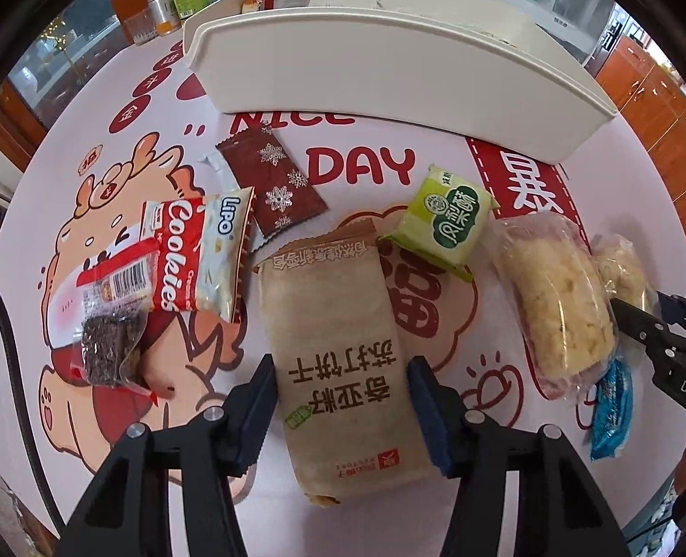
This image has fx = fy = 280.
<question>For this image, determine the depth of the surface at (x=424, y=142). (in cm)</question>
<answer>17.3</answer>
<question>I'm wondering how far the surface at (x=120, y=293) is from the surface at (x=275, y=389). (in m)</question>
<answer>0.106</answer>
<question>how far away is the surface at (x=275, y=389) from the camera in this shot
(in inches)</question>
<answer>4.0</answer>
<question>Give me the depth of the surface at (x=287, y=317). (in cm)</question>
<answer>11.4</answer>
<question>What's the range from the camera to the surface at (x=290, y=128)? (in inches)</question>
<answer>6.8</answer>
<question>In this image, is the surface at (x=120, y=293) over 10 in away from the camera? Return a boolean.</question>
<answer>False</answer>
